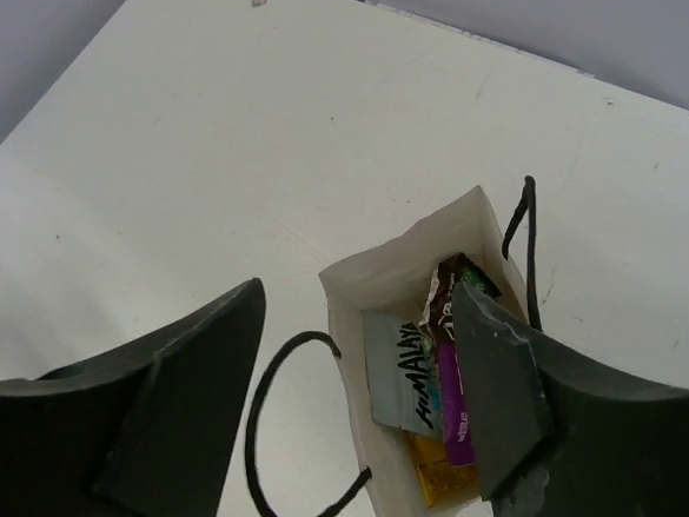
the paper bag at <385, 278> forward separation from the jaw tips along the tool axis (cm): 7.3
the paper bag offset from gripper (L/R) (cm): 1.1 right
the packet at <404, 390> left/right of gripper: right
the packet at <404, 390> depth estimate (cm): 26.5
